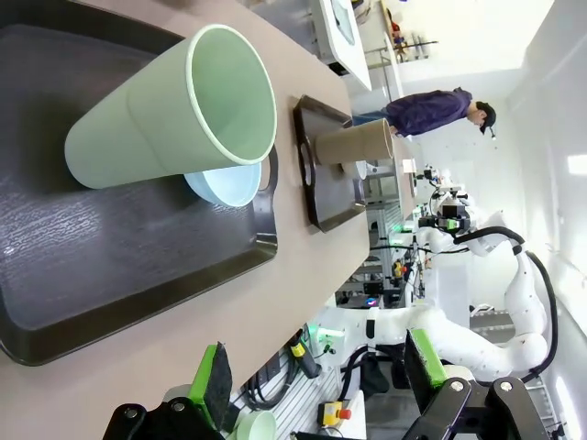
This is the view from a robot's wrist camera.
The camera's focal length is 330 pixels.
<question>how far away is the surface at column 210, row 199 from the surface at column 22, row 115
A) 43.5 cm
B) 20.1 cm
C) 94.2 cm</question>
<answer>B</answer>
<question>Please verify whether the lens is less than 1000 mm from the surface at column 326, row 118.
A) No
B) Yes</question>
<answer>B</answer>
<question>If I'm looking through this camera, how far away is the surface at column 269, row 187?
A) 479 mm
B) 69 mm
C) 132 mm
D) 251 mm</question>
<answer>A</answer>
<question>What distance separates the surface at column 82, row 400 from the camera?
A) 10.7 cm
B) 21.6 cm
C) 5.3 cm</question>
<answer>B</answer>
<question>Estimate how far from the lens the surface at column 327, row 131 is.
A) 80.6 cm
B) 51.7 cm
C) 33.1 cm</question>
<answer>A</answer>
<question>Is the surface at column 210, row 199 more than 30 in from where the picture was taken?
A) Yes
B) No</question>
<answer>B</answer>
